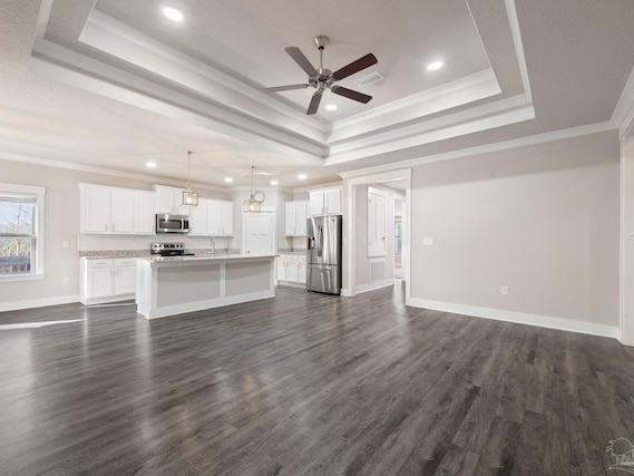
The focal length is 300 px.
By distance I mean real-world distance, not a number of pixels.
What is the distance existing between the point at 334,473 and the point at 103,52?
3932 mm

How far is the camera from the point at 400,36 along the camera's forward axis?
116 inches

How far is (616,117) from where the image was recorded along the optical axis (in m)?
3.66

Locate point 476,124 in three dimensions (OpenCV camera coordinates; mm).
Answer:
(2217, -1584, 4160)

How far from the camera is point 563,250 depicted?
4.19m

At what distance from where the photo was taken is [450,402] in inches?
90.9

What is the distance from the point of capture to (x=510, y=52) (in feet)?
9.24

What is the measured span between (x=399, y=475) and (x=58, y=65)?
13.9 ft

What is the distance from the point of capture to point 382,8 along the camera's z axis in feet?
8.50

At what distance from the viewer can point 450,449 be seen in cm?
180

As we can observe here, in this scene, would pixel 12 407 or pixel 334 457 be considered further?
pixel 12 407

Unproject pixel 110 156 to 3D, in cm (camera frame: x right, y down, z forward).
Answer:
(-377, -149, 534)

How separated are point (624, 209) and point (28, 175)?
30.4ft

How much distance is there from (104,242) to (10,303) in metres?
1.77

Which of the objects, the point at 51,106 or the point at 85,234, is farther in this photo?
the point at 85,234

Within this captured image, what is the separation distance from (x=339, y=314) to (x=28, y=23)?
471 centimetres

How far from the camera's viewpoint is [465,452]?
178 centimetres

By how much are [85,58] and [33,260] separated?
456cm

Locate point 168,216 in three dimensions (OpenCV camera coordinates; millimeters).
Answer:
(-3479, -498, 6882)

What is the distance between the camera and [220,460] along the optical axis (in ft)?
5.46

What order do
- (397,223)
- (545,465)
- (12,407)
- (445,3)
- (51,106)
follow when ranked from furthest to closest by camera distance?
(397,223)
(51,106)
(445,3)
(12,407)
(545,465)

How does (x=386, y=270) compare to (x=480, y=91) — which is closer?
(x=480, y=91)

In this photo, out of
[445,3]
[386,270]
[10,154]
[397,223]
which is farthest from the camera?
[397,223]
